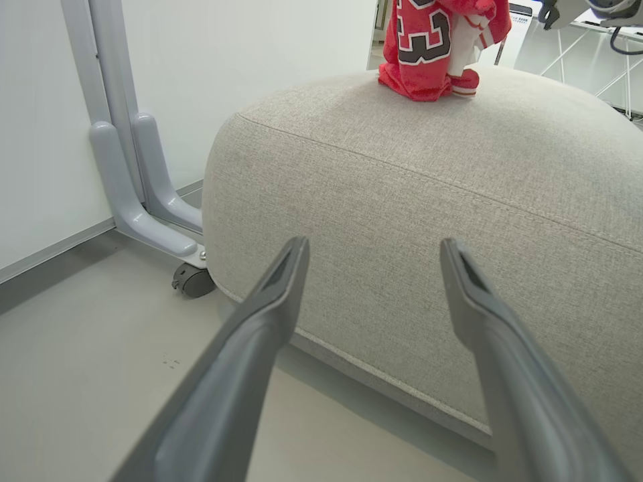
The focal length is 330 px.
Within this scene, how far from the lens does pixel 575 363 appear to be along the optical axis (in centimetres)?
22.5

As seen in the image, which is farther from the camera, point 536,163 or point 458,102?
point 458,102

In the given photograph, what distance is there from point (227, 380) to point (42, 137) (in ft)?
1.815

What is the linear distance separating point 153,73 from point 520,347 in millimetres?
656

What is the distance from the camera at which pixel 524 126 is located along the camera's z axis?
0.982 feet

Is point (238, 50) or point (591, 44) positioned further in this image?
point (591, 44)

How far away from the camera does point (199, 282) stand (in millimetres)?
559

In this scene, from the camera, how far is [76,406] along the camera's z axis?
41.3cm

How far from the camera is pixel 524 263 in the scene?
225 millimetres

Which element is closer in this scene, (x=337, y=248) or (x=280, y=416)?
(x=337, y=248)

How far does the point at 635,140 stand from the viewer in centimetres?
30.3

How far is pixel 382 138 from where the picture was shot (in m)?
0.285

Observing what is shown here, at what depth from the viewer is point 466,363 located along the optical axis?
0.275 metres

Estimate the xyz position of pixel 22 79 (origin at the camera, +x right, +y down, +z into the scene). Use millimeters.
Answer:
(-362, -195, 418)

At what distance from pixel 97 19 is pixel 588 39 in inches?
149.18

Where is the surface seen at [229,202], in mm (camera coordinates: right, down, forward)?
(-93, -40, 352)

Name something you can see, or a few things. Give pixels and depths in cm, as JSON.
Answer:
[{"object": "lettered red garment", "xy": [428, 46], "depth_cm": 28.7}]

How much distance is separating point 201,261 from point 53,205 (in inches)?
8.46
